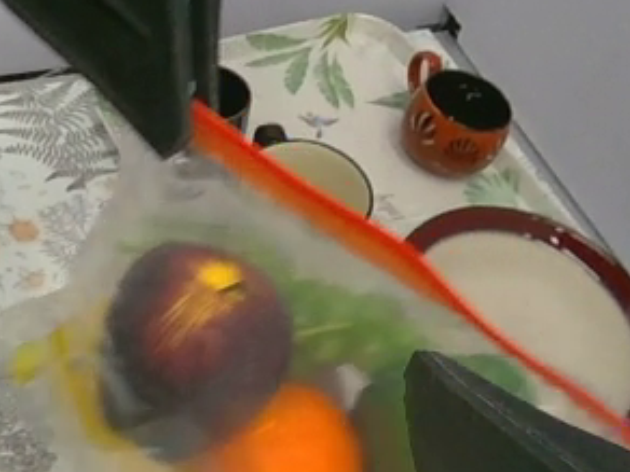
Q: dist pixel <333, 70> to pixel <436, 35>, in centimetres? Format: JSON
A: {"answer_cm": 15.5}
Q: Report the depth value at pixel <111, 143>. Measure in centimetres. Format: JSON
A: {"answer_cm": 67.2}
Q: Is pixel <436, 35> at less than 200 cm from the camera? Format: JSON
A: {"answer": true}
